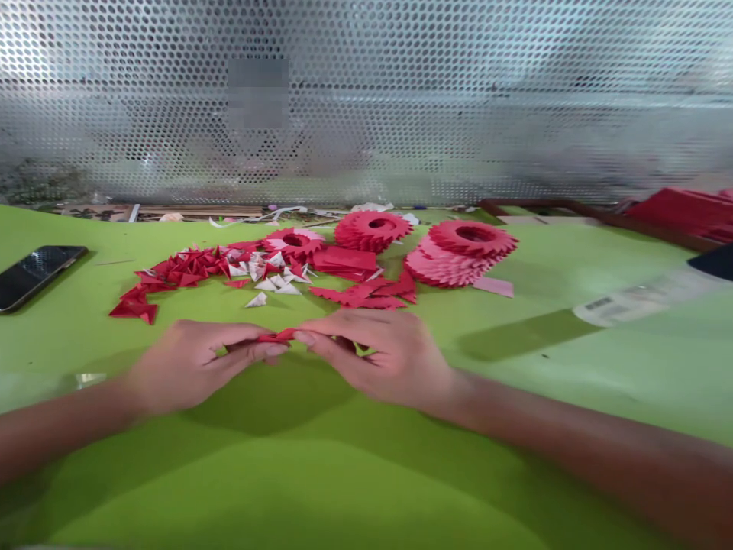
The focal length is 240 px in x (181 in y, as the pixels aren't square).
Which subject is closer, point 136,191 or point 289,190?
point 136,191

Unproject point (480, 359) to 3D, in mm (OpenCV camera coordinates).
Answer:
(108, 117, 320)

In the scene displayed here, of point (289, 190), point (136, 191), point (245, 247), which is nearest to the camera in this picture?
point (245, 247)

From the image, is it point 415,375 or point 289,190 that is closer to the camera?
point 415,375

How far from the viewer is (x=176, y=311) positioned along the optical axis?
0.782ft

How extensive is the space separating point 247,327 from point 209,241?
293mm

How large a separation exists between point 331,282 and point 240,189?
480 mm

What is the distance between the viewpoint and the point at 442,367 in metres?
0.192

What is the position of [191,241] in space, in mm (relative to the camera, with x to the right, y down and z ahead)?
(-301, -82, 354)

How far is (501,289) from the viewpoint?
1.426 feet

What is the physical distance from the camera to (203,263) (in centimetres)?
29.8

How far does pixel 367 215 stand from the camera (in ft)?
1.391

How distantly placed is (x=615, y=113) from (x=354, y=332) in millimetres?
1686

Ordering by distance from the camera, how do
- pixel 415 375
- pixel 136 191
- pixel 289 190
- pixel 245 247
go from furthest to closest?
pixel 289 190 > pixel 136 191 > pixel 245 247 > pixel 415 375

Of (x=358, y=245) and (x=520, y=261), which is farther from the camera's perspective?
(x=520, y=261)

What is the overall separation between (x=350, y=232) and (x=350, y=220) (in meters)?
0.033

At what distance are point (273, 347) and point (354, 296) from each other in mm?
159

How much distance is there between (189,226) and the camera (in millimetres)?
379

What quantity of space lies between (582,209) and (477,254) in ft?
1.850

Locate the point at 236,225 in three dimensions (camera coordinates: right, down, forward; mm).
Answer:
(-244, -130, 415)

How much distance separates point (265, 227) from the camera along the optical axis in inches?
17.23

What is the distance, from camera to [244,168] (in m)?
0.682

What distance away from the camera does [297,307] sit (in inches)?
11.76
